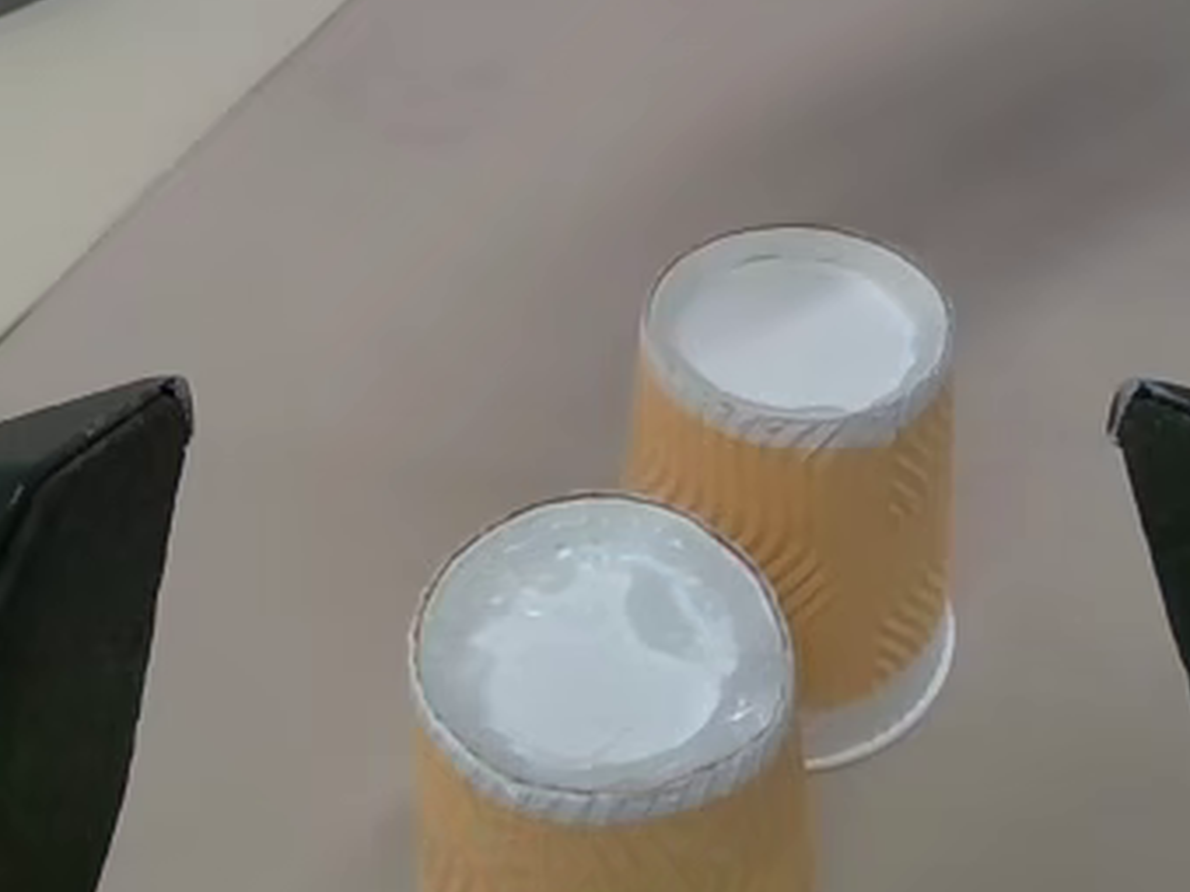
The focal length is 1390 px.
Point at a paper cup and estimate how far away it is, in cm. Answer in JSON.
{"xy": [617, 851], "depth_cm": 17.1}
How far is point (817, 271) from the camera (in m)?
0.244
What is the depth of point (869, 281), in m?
0.240
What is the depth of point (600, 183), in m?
0.409
